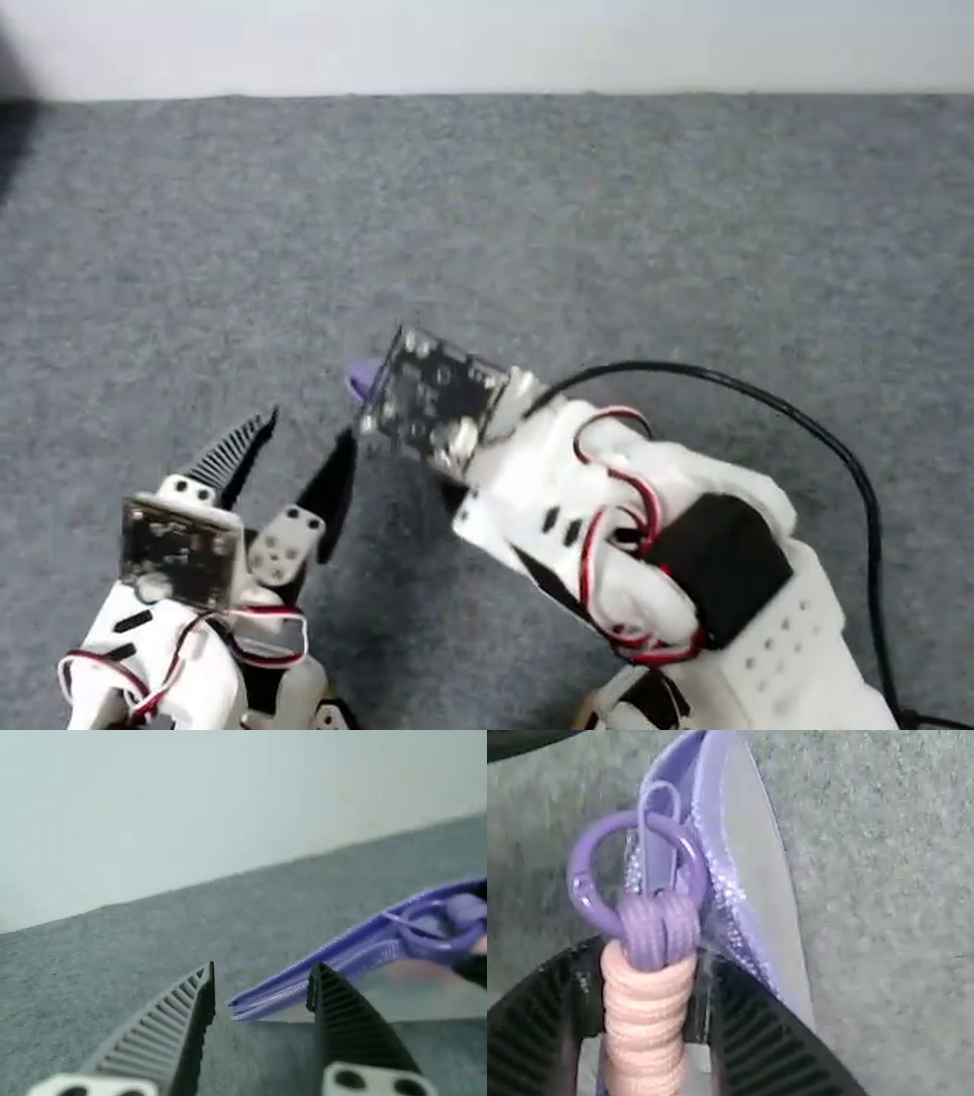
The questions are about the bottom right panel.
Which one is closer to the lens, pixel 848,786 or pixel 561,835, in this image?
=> The closer one is pixel 561,835.
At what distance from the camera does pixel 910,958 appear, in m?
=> 0.359 m.
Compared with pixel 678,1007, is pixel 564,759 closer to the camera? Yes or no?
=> no
